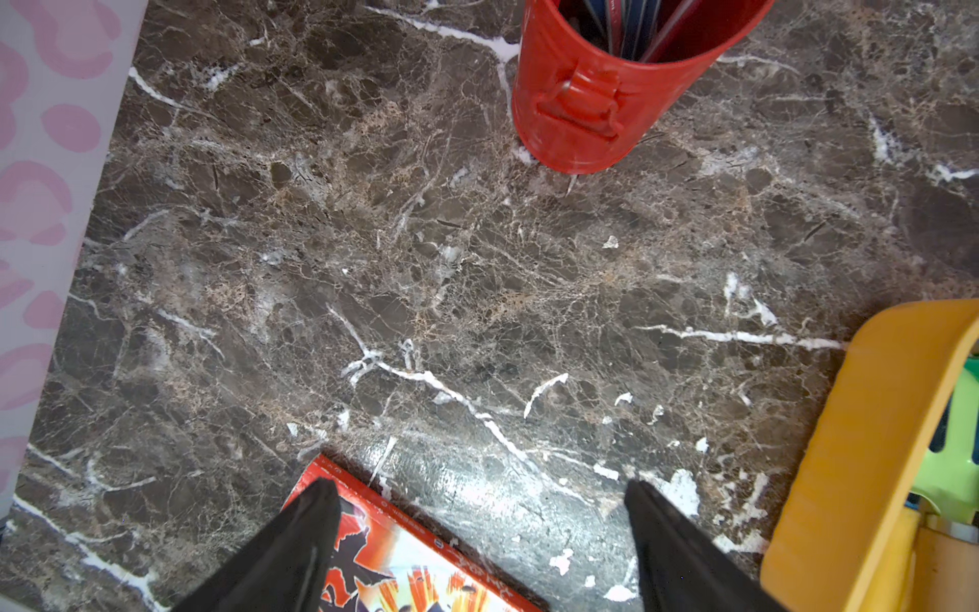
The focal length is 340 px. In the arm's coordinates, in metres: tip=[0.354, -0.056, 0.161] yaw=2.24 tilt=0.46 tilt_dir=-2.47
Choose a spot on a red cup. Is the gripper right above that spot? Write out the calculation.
Red cup: at (593, 106)
Spot straight below the gripper: (482, 379)
Error right in the picture ≈ 0.047 m
Error up in the picture ≈ 0.127 m
Picture right, in the arm's axes = (cos(yaw), sin(yaw)) = (cos(2.24), sin(2.24)) = (-0.620, 0.784)
Picture up, in the arm's axes = (-sin(yaw), cos(yaw)) = (-0.784, -0.620)
Move = error right × picture right + error up × picture up = 0.047 × (-0.620, 0.784) + 0.127 × (-0.784, -0.620) = (-0.129, -0.042) m
New position = tip + move = (0.354, -0.056) + (-0.129, -0.042) = (0.225, -0.098) m
Distance to move = √((-0.129)² + (-0.042)²) = 0.136 m
Lined up (within 0.02 m)? 0.136 ≥ 0.02, so no
